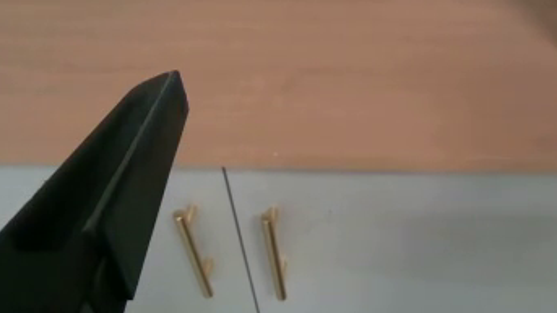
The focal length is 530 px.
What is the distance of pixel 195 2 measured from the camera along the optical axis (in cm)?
60.7

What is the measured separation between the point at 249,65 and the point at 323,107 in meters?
0.096

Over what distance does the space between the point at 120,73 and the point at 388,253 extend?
0.321 metres

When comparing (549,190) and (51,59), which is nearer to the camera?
(549,190)

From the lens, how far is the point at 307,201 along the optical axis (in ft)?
1.561

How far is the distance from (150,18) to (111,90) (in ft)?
0.402

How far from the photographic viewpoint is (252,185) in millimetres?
462

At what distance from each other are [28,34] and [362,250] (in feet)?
1.382

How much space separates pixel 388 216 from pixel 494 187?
0.100 meters

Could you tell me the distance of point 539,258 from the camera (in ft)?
1.724

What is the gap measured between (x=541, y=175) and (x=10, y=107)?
0.469 m

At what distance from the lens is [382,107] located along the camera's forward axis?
460mm

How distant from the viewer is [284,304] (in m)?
0.659

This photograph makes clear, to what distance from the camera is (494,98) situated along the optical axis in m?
0.455

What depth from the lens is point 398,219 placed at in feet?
1.602

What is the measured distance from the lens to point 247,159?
0.433m

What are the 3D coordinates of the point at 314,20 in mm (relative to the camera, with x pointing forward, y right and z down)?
(563, 39, -149)

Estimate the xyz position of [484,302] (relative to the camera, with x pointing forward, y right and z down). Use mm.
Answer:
(615, 246, 175)

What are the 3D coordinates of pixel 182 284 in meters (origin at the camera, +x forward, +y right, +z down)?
(0.635, -0.108, 0.146)

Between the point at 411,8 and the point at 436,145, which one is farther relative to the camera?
the point at 411,8
